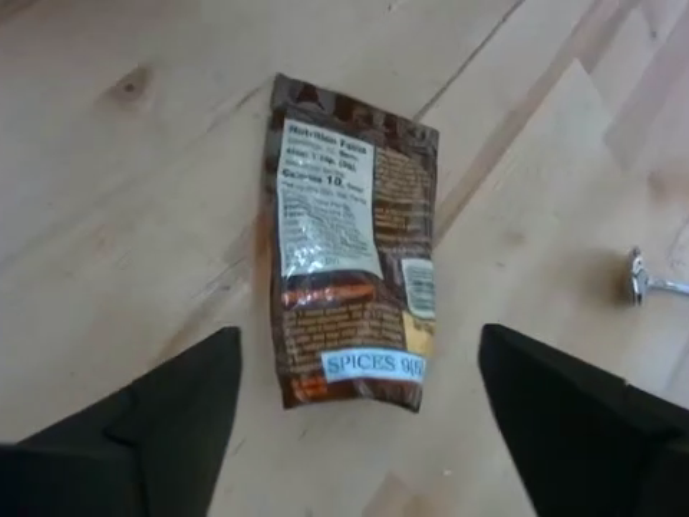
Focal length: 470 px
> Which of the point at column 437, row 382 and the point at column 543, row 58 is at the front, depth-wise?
point at column 437, row 382
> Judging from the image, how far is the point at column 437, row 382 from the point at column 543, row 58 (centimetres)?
18.0
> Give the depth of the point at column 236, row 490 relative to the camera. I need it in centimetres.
16.1
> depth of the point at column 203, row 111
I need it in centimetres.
16.4
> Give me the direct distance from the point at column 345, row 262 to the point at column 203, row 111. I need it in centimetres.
7.4
